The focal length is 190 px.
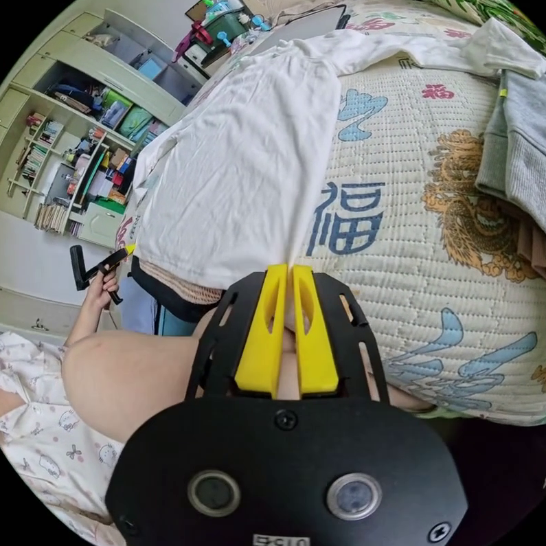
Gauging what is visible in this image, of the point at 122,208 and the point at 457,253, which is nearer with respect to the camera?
the point at 457,253

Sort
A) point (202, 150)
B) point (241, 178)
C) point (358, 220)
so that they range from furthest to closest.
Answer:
point (202, 150) > point (241, 178) > point (358, 220)

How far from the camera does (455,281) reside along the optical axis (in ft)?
0.701

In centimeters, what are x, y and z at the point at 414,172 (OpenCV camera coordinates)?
(26.3, -19.0, 27.5)

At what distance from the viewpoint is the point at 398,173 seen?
11.57 inches

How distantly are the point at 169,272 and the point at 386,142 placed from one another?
728 millimetres

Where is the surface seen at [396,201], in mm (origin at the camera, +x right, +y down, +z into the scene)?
(219, -128, 289)

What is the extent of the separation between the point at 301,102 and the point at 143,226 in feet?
3.018

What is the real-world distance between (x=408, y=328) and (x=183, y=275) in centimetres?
57.6

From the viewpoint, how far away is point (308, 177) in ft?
1.223

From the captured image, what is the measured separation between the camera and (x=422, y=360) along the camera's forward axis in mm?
238

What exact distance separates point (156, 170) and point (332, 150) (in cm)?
130.9

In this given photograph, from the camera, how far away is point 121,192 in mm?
3761

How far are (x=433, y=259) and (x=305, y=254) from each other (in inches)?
8.95

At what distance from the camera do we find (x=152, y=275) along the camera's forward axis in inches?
30.05

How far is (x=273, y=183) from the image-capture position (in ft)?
1.358

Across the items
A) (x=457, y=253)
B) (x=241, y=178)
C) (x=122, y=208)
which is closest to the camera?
(x=457, y=253)

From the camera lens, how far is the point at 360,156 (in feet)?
1.131

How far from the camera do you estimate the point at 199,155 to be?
2.286 ft

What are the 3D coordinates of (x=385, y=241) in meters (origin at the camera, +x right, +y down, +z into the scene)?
(0.186, -0.053, 0.286)

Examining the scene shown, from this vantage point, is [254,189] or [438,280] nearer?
[438,280]

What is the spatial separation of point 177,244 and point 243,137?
1.345 feet

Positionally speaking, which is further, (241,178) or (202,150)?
(202,150)
